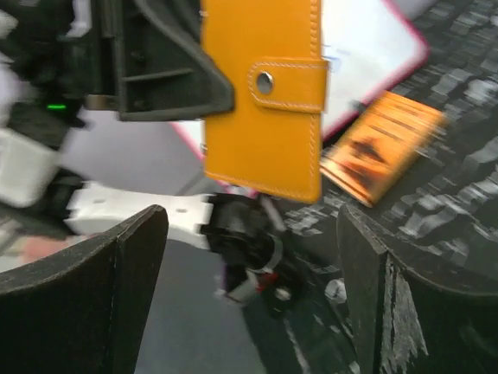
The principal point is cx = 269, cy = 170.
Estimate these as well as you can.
Please provide the camera-relative position of the orange booklet as an (x, y, z) triple in cm, using the convention x right, y down, z forward.
Answer:
[15.6, -2.2, 57.1]
What translation vector, in cm, points from the camera to the wallet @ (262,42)? Axes: x right, y down, z forward.
Answer:
[-0.3, -5.7, 16.9]
